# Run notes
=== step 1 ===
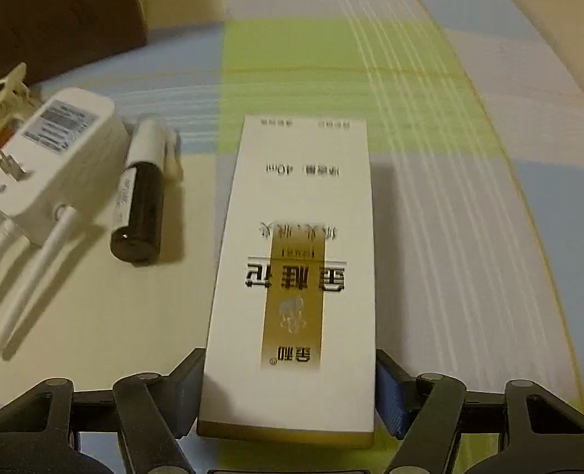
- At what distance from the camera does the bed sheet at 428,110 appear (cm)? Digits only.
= 24.8
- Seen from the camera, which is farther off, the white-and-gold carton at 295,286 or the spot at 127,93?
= spot at 127,93
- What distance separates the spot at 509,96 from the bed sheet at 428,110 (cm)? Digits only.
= 7.6
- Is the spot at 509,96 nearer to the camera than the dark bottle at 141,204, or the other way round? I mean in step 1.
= dark bottle at 141,204
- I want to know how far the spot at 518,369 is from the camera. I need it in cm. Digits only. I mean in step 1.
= 16.7
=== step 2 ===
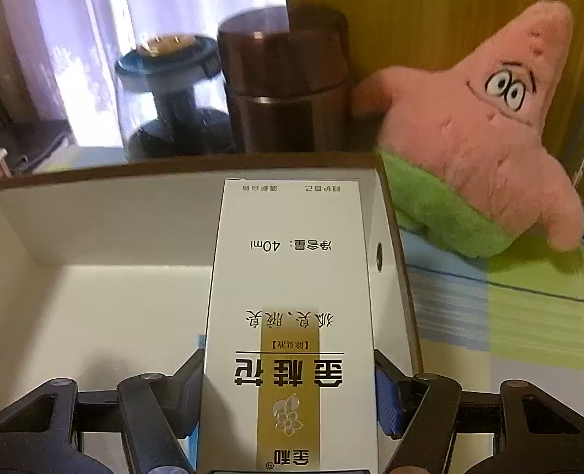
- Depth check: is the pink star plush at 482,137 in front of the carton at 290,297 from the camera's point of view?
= no
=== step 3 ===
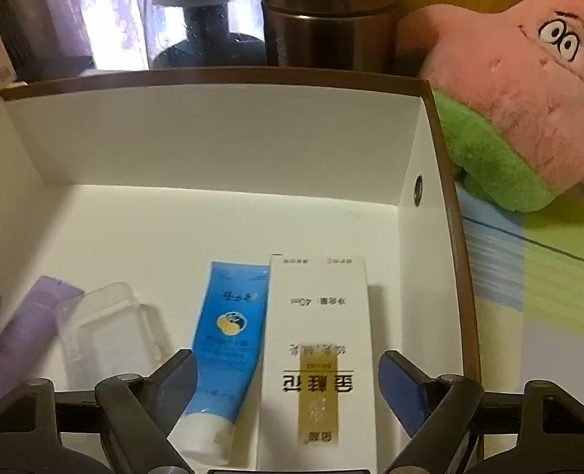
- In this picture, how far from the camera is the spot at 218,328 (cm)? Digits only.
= 25.6
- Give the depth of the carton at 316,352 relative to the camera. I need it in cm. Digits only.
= 21.5
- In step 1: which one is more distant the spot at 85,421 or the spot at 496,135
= spot at 496,135
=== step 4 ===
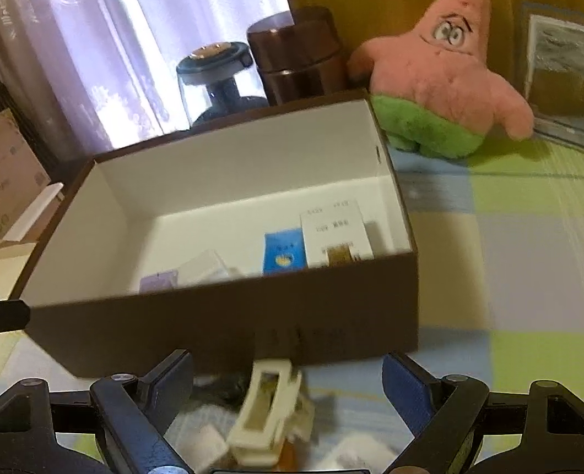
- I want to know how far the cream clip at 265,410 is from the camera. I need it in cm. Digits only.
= 27.9
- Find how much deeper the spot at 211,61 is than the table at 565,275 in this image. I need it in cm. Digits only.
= 17.5
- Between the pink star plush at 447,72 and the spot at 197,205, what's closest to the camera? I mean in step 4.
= pink star plush at 447,72
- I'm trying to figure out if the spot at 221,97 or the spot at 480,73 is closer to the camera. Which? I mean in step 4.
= spot at 480,73
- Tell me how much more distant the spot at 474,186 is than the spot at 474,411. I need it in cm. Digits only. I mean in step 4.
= 36.2
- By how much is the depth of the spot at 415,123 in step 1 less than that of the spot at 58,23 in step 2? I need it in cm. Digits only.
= 102.8
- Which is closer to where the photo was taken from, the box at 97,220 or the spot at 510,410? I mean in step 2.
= spot at 510,410
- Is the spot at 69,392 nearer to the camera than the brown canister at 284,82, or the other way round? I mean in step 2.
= spot at 69,392
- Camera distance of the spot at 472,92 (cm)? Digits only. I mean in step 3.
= 26.9
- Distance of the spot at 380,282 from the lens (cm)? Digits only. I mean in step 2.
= 27.9
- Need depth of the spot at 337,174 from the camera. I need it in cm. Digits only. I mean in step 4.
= 49.0
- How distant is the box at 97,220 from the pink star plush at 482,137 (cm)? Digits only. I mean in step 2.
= 32.2
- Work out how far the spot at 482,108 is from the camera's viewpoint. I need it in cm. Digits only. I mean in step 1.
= 25.1
